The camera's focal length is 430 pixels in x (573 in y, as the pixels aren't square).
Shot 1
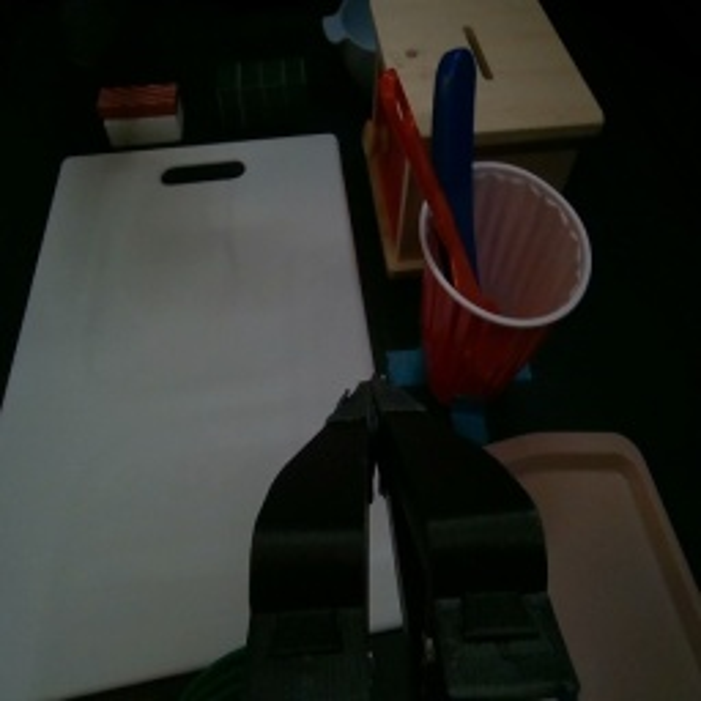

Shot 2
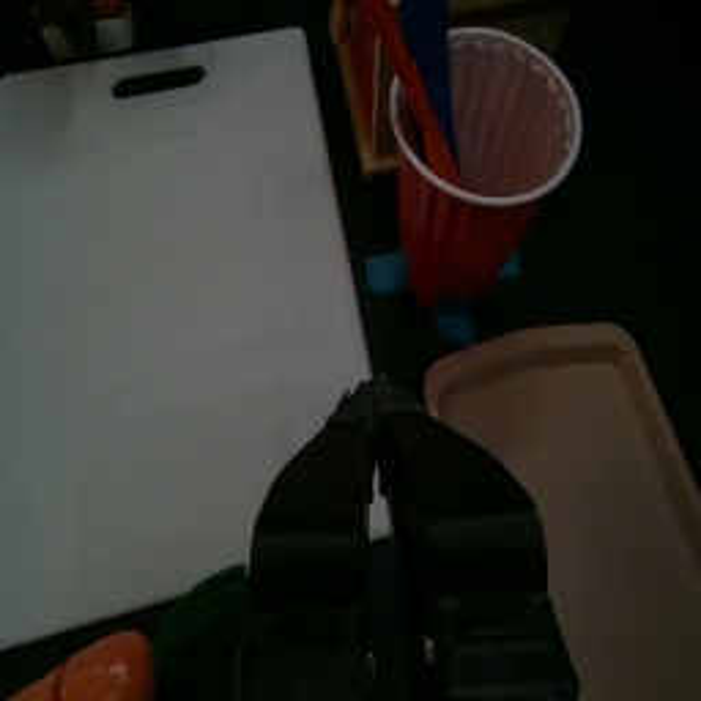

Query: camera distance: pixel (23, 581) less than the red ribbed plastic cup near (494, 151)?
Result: Yes
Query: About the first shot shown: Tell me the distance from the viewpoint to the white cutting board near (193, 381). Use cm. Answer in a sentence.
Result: That's 31 cm.
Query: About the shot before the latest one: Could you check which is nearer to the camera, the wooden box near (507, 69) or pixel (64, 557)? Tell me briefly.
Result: Should be pixel (64, 557).
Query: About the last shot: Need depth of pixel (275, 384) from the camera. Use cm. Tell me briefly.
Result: 27 cm from the camera.
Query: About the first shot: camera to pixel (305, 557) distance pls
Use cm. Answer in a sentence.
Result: It's about 7 cm away.
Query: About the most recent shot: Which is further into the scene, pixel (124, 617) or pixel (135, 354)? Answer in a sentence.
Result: It's pixel (135, 354).
